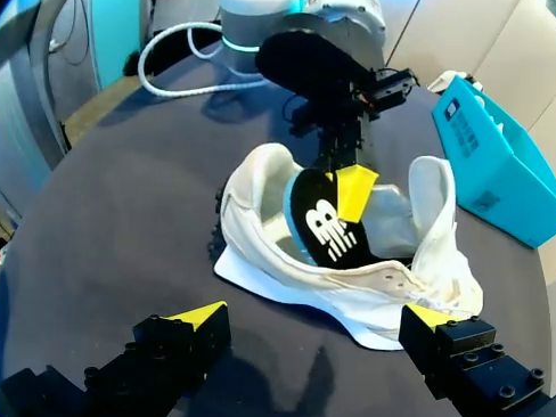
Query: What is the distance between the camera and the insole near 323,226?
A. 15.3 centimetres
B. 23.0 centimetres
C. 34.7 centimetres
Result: A. 15.3 centimetres
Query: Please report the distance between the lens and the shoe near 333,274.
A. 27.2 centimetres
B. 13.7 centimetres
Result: B. 13.7 centimetres
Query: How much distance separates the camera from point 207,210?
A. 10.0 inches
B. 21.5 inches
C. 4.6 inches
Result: A. 10.0 inches
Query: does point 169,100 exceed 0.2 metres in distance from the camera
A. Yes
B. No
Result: A. Yes
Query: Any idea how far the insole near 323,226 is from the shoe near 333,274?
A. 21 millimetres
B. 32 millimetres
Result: B. 32 millimetres
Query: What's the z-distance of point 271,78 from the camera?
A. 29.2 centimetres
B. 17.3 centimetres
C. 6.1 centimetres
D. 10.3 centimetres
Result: B. 17.3 centimetres
